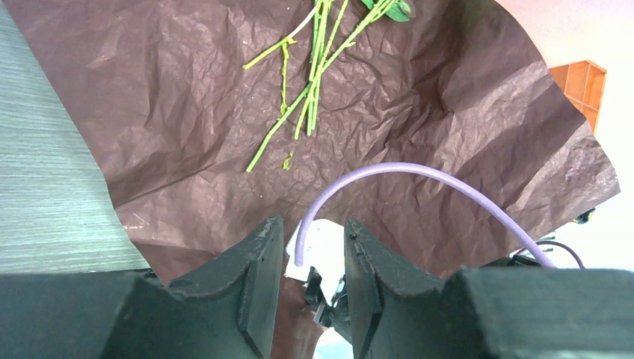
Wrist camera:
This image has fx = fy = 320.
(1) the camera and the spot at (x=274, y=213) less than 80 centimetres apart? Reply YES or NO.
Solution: YES
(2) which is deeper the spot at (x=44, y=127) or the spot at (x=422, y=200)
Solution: The spot at (x=422, y=200)
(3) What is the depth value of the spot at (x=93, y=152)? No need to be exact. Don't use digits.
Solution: Twenty-six centimetres
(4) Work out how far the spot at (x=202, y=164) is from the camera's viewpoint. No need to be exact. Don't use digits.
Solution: Thirty-five centimetres
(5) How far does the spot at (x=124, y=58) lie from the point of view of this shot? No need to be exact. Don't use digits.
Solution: Twenty-eight centimetres
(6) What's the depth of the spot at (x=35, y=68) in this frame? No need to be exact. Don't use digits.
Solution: Twenty-seven centimetres
